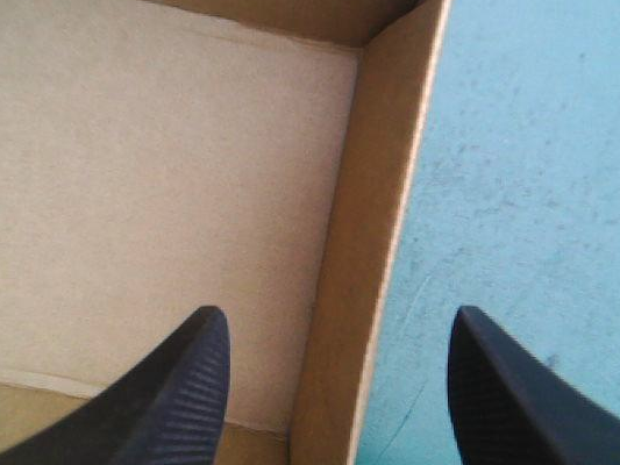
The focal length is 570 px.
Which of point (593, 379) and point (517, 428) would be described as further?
point (593, 379)

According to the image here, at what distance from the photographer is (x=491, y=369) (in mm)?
95

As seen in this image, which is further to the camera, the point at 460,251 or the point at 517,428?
the point at 460,251

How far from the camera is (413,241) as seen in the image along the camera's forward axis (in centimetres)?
26.4

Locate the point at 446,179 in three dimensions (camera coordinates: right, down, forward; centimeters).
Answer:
(6.3, -2.4, 26.2)

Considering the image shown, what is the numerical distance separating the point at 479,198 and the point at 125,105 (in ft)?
0.539

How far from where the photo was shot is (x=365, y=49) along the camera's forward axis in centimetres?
24.4

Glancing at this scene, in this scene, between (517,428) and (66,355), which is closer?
(517,428)

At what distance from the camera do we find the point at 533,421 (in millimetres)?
79

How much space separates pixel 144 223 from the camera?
0.842ft

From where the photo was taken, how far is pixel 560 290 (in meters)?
0.269

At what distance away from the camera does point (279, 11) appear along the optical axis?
22.3 centimetres

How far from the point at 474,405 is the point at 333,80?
0.179 metres

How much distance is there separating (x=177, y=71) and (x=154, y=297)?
100 millimetres

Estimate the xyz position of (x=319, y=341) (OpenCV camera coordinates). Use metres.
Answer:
(0.004, 0.043, 0.231)

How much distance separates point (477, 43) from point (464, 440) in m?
0.196

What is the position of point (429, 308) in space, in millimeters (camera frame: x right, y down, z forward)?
(56, 35, 268)

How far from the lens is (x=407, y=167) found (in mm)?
150

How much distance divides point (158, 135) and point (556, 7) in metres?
0.188

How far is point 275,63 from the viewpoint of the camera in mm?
251

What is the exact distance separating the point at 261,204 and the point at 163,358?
0.164 metres
